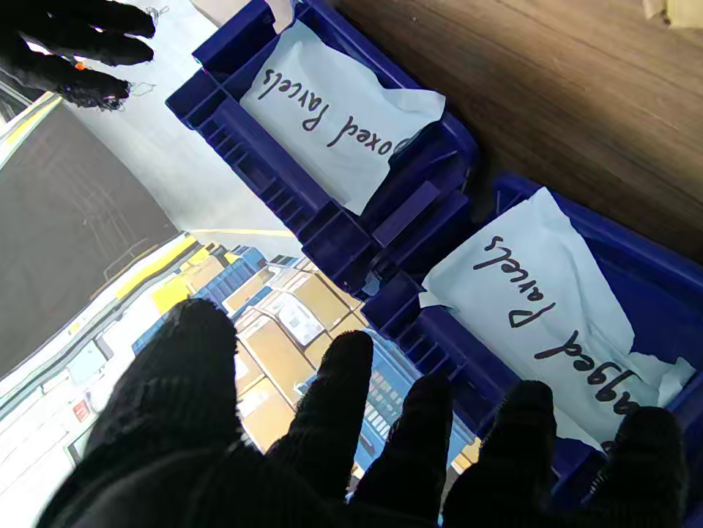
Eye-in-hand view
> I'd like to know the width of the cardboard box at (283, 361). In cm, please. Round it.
5 cm
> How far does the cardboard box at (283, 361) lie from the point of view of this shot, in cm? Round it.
54 cm
